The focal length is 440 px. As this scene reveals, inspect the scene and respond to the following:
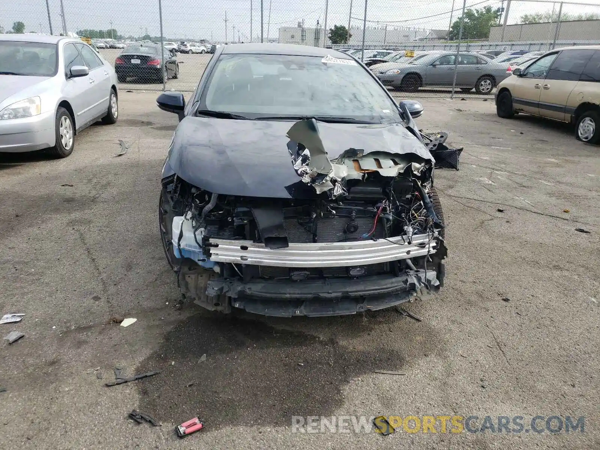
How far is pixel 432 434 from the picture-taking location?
228cm

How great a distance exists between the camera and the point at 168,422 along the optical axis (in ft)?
7.38

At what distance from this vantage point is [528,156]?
26.2 ft

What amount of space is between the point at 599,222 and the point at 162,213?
4.87 m

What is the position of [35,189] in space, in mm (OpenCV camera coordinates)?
(-3236, -433, 5422)

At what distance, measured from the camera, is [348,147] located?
3041mm

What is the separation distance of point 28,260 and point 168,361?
1950 mm

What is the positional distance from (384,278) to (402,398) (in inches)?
28.8

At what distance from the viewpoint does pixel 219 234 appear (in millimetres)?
2668

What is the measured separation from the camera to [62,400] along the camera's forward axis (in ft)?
7.72

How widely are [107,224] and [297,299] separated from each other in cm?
272

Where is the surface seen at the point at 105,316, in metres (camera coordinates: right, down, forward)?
(-1.34, 0.64, 3.07)

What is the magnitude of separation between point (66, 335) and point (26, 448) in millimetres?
901

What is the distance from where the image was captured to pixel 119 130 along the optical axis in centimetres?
872

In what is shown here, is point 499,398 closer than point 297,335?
Yes

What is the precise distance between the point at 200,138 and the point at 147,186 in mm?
2738

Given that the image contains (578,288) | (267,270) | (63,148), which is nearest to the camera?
(267,270)

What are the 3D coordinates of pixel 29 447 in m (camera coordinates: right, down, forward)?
(-1.26, 1.04, 2.07)

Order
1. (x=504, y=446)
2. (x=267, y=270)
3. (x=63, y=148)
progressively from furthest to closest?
1. (x=63, y=148)
2. (x=267, y=270)
3. (x=504, y=446)

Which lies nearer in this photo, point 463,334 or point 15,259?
point 463,334

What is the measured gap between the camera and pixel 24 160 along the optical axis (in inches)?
258

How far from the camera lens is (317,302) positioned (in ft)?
9.04

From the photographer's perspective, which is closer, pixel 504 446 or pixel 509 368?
pixel 504 446
